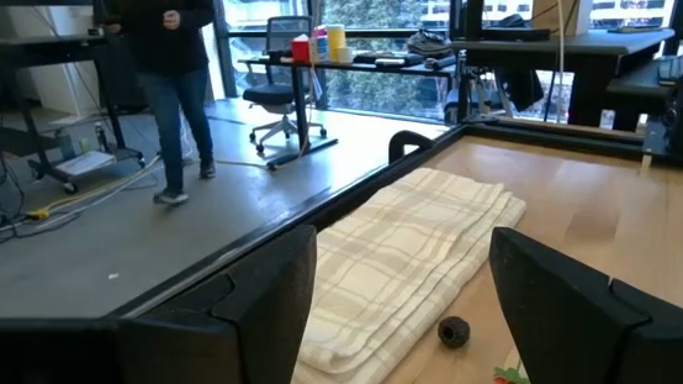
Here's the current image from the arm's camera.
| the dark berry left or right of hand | right |
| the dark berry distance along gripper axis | 14.2 cm |
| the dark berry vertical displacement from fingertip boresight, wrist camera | 15.4 cm down |
